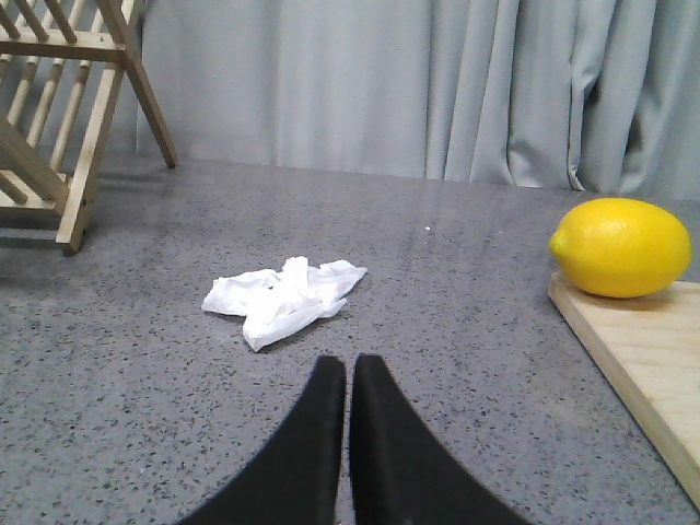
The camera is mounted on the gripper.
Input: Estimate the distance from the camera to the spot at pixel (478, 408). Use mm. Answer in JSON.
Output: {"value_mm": 269}
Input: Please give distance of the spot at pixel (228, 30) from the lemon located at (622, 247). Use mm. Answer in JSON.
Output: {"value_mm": 518}
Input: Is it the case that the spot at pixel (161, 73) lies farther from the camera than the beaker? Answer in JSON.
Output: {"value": null}
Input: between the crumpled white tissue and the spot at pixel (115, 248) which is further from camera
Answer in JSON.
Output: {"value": "spot at pixel (115, 248)"}
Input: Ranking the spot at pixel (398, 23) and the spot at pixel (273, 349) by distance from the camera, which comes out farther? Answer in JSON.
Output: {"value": "spot at pixel (398, 23)"}
